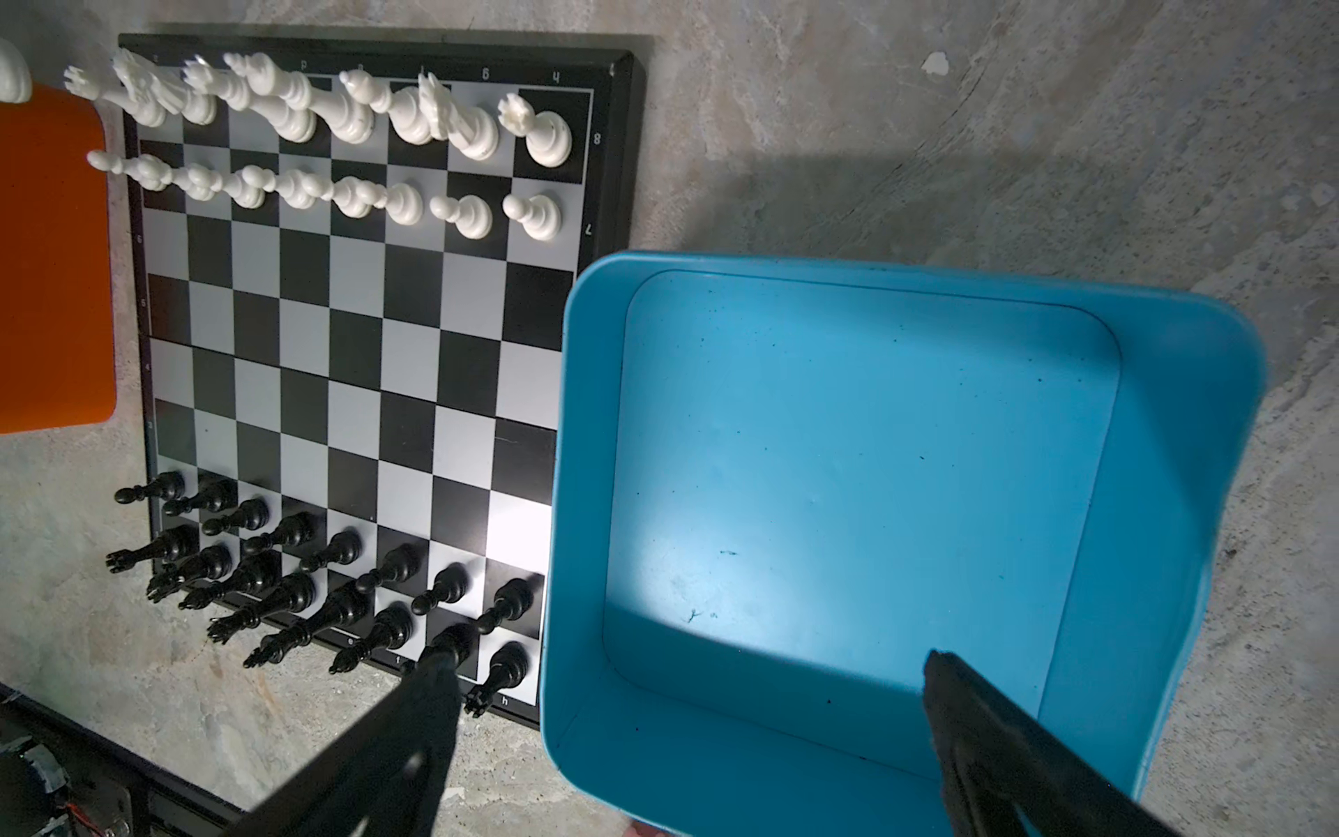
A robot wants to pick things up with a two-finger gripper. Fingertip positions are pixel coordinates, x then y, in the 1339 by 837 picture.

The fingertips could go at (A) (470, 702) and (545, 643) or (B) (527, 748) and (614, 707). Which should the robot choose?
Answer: A

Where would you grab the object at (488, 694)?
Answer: [[485, 643], [527, 698]]

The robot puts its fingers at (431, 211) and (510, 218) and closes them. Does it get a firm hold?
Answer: Yes

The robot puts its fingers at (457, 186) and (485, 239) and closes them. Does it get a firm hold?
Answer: Yes

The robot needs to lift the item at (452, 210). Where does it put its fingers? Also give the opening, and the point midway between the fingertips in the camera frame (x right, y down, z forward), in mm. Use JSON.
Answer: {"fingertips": [[467, 251], [473, 180]], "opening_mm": 26, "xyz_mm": [-90, -75, 194]}

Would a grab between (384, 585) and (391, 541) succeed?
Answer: Yes

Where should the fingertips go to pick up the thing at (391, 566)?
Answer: [[380, 539], [413, 593]]

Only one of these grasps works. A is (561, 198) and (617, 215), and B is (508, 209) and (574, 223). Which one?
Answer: B

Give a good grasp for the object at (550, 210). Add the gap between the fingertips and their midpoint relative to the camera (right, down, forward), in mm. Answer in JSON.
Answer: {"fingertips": [[493, 193], [589, 236]], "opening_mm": 45, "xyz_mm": [-59, -73, 186]}

